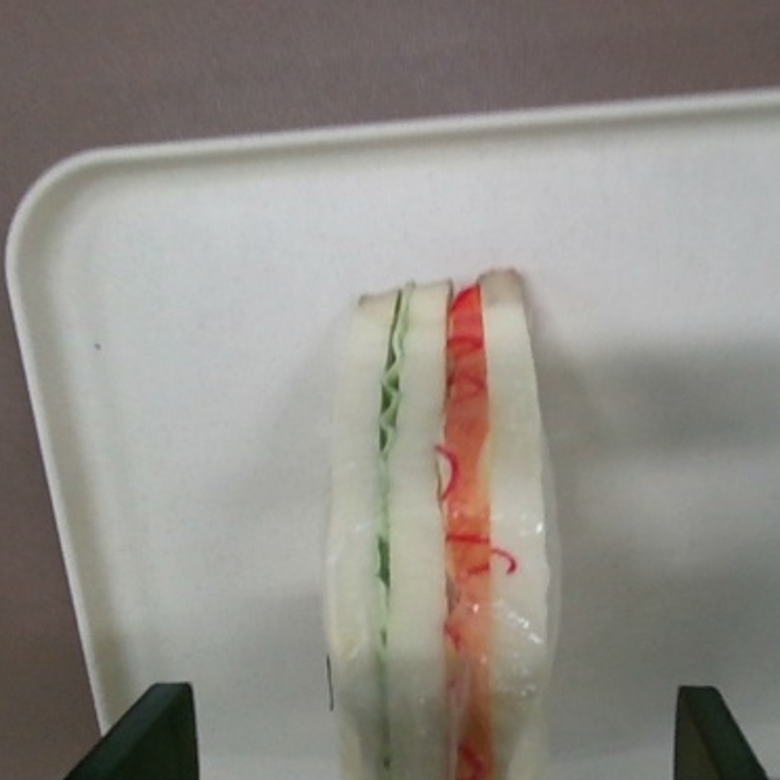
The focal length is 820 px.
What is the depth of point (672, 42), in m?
0.213
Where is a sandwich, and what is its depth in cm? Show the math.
Pixel: (441, 594)
Edge pixels: (324, 602), (556, 587)
Apparent span = √((556 − 324)² + (602 − 587)²) = 232 px
Real span ≈ 4.8 cm
Depth = focal length × real span ÷ apparent span = 820 × 4.8 ÷ 232 = 17.0 cm
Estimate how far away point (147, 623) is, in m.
0.255
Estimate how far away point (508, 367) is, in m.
0.204
